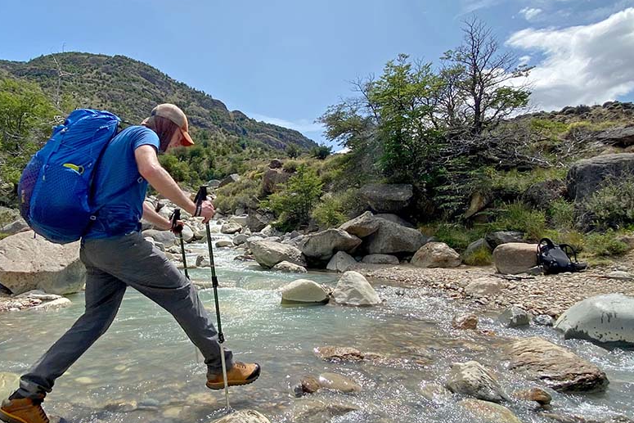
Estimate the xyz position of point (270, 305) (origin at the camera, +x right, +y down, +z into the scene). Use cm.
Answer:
(-90, 178, 750)

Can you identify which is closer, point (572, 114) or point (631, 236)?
point (631, 236)

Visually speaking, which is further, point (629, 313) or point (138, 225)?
point (629, 313)

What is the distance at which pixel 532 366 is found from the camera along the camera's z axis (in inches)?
170

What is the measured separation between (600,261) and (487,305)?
3678 mm

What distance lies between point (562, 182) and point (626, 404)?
36.1 feet

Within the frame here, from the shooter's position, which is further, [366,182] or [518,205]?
[366,182]

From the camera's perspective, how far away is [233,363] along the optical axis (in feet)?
11.3

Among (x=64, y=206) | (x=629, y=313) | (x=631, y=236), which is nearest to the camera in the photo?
(x=64, y=206)

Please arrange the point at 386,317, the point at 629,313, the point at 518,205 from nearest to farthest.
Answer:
the point at 629,313 → the point at 386,317 → the point at 518,205

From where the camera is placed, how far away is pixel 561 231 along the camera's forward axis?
450 inches

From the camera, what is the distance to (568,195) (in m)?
12.7

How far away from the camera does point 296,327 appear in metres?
6.02

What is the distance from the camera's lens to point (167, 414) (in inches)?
126

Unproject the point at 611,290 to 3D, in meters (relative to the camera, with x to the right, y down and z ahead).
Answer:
(5.14, 1.40, 7.48)

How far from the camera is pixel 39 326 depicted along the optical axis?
5.94 meters

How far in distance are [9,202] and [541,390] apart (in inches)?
743

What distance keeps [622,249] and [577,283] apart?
221cm

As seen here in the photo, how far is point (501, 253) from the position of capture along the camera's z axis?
1029 cm

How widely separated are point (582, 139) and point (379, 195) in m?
8.07

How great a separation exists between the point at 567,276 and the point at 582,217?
11.3ft

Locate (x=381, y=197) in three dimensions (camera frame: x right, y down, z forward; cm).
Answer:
(246, -52, 1606)

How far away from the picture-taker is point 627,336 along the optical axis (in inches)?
208
